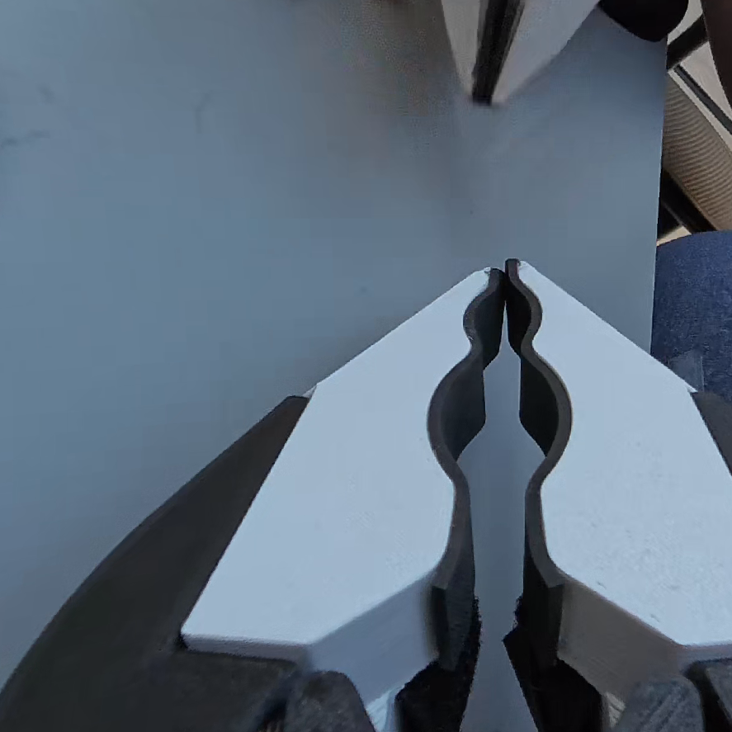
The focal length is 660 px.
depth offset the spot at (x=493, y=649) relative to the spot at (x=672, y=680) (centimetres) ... 9.6
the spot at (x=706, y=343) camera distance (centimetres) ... 20.6
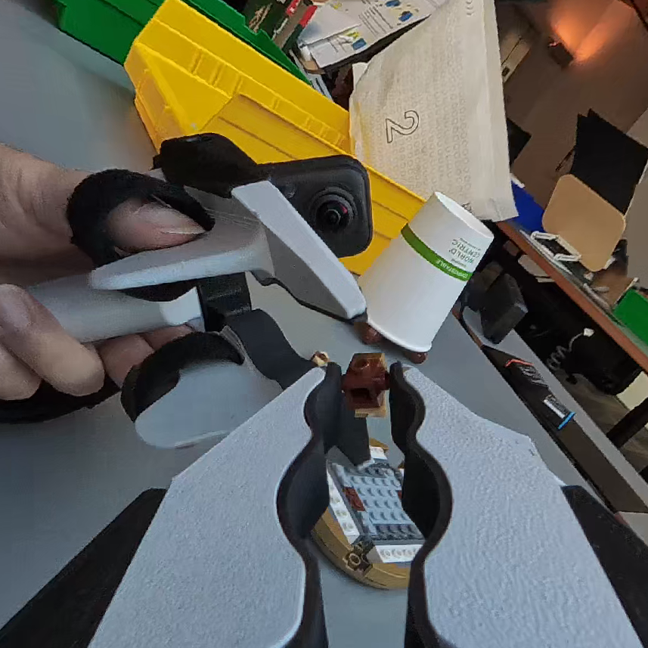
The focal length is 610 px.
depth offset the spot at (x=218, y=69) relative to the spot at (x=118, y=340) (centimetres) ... 45.4
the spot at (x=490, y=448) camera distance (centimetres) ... 9.9
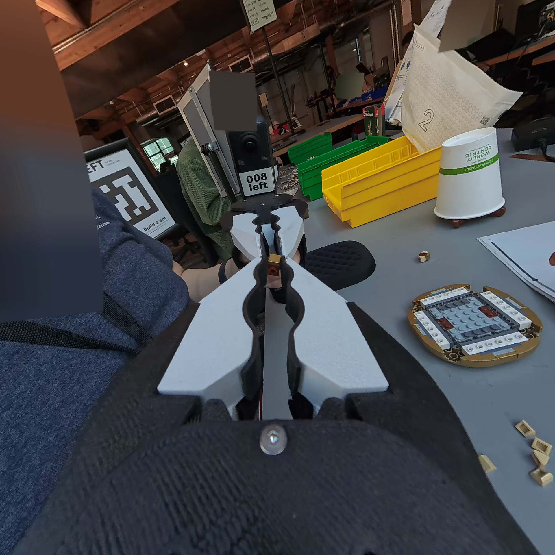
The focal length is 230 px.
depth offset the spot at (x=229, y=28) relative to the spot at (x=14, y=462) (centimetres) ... 370.1
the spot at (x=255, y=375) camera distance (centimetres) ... 7.6
